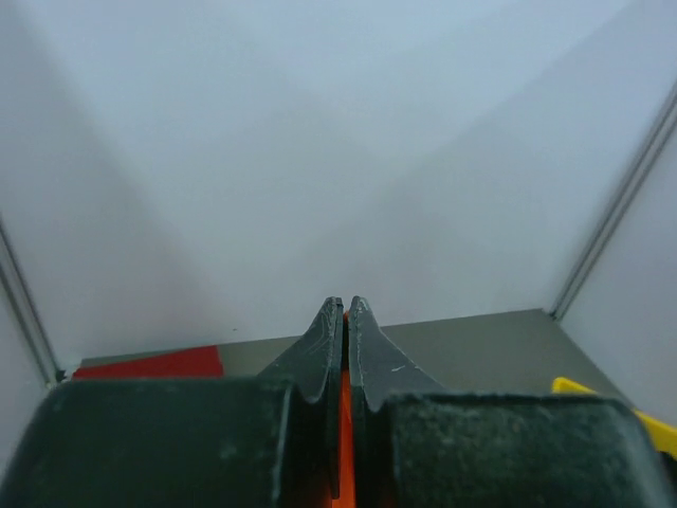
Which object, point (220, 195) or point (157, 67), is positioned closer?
point (157, 67)

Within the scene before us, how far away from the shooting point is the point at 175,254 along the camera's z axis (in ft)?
2.349

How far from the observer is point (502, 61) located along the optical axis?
67.2 cm

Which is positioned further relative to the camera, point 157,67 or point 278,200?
point 278,200

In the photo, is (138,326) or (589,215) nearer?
(138,326)

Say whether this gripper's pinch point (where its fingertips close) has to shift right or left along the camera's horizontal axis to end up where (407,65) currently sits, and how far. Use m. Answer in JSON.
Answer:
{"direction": "right", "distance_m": 0.097}

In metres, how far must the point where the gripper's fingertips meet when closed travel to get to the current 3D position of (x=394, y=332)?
0.850

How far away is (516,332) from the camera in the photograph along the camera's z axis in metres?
1.033

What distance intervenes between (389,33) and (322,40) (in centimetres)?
10.1

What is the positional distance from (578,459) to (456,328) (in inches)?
40.67

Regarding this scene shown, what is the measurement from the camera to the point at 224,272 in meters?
0.769

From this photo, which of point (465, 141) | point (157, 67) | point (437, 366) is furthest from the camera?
point (437, 366)

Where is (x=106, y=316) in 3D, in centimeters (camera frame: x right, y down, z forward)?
(-43.7, 11.4, 75.3)

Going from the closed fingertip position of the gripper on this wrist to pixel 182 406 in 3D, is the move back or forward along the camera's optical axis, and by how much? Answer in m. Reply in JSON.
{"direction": "back", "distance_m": 0.116}

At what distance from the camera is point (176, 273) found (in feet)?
2.430

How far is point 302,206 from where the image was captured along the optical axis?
28.77 inches

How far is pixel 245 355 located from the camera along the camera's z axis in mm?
860

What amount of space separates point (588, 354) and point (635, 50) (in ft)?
2.322

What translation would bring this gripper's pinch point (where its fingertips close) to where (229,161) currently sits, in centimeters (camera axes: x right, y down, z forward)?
(-18.1, -16.5, 49.5)

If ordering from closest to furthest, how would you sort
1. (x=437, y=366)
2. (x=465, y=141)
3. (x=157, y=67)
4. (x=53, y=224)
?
1. (x=157, y=67)
2. (x=53, y=224)
3. (x=465, y=141)
4. (x=437, y=366)

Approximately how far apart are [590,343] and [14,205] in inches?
48.70

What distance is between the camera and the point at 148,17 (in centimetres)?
50.7

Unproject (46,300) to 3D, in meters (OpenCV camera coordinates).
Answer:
(-0.509, 0.077, 0.698)

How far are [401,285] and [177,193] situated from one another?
0.505 m

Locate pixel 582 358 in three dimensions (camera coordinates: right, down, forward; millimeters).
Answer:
(578, 251, 993)

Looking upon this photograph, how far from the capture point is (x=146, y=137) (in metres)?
0.589

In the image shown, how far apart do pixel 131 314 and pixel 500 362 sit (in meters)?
0.788
